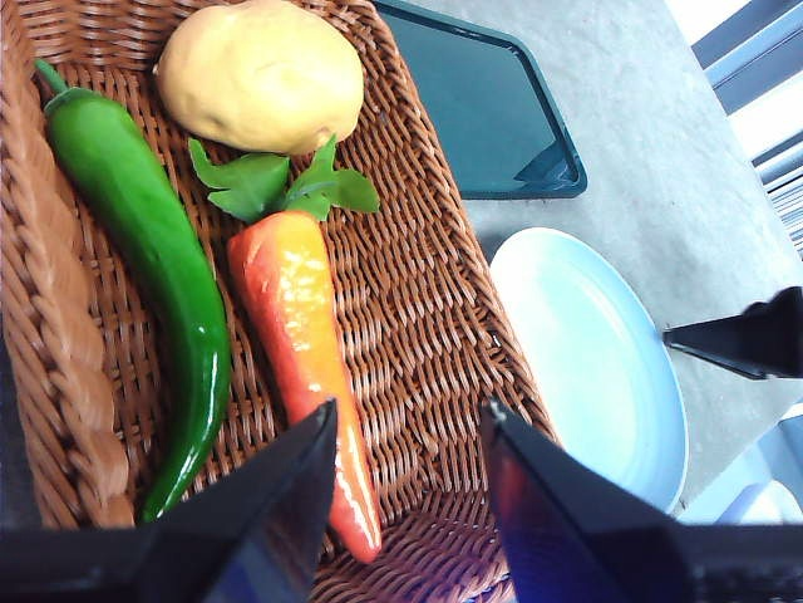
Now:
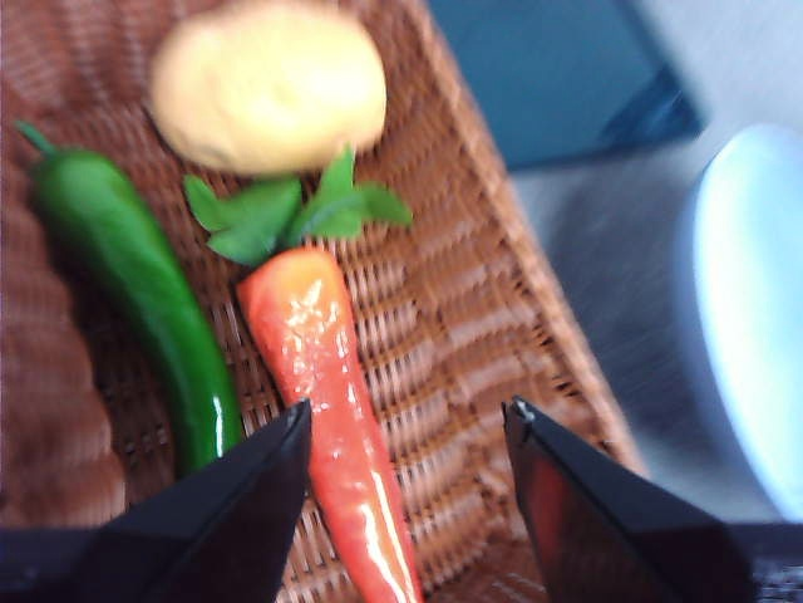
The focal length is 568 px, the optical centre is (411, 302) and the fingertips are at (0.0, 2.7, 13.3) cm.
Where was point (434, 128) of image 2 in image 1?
[398, 135]
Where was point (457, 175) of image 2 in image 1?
[416, 175]
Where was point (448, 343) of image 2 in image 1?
[397, 321]
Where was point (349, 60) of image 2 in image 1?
[340, 59]
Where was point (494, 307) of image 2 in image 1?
[441, 289]
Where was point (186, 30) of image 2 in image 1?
[204, 9]
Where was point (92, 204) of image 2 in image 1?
[111, 140]
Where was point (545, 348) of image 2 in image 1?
[482, 324]
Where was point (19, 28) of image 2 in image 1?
out of view
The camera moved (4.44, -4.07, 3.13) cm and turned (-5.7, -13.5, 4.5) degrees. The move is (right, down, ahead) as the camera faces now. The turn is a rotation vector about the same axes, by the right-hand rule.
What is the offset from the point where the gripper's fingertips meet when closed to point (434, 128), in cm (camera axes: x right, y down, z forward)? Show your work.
Same point in image 1: (398, 135)
Lens distortion: small
Without the rotation = (398, 135) rotated by (5.7, 13.5, -4.5) degrees = (519, 63)
Shift in x = 519 - 434 = 85 px
Pixels from centre = 519 - 411 = 108 px
Depth = (focal length · move right - pixels from centre · move ahead) / shift = (568 · 4.44 - 108 · 3.13) / 85 = (2521.92 - 338.04) / 85 = 2183.88 / 85 = 25.7 cm
Right of the camera = (x - centre x) · depth / focal length = (434 - 411) · 25.7 / 568 = 1.0 cm
Down from the camera = (y - centre y) · depth / focal length = (128 - 302) · 25.7 / 568 = -7.9 cm
Offset = (right, down, depth) - fingertips = (1.0, -7.9, 25.7) - (0.0, 2.7, 13.3) = (1.0, -10.6, 12.4) cm
Would closing now pinch that exact spot? no
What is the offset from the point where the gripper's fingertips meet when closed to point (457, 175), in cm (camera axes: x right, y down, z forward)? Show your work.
Same point in image 1: (416, 175)
Lens distortion: small
Without the rotation = (416, 175) rotated by (5.7, 13.5, -4.5) degrees = (542, 104)
Shift in x = 542 - 457 = 85 px
Pixels from centre = 542 - 411 = 131 px
Depth = (focal length · move right - pixels from centre · move ahead) / shift = (568 · 4.44 - 131 · 3.13) / 85 = (2521.92 - 410.03) / 85 = 2111.89 / 85 = 24.8 cm
Right of the camera = (x - centre x) · depth / focal length = (457 - 411) · 24.8 / 568 = 2.0 cm
Down from the camera = (y - centre y) · depth / focal length = (175 - 302) · 24.8 / 568 = -5.5 cm
Offset = (right, down, depth) - fingertips = (2.0, -5.5, 24.8) - (0.0, 2.7, 13.3) = (2.0, -8.2, 11.5) cm
Would closing now pinch that exact spot? no
